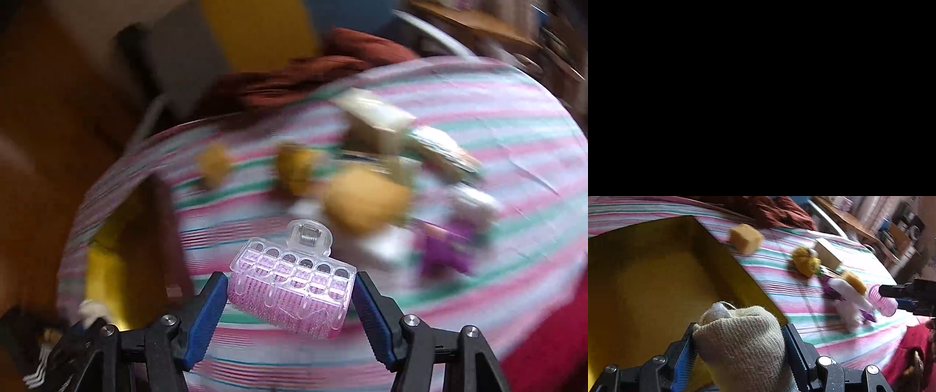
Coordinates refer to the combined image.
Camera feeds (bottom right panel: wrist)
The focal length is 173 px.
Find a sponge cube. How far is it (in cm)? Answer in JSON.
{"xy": [745, 238], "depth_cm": 34.2}
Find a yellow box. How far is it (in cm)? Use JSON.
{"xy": [641, 281], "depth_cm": 24.3}
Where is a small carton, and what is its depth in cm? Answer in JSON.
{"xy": [827, 252], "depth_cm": 42.9}
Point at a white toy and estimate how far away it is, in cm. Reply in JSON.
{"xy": [851, 303], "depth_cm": 30.1}
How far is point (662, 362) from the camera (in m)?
0.071
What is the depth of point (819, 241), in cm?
44.0
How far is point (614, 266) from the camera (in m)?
0.243
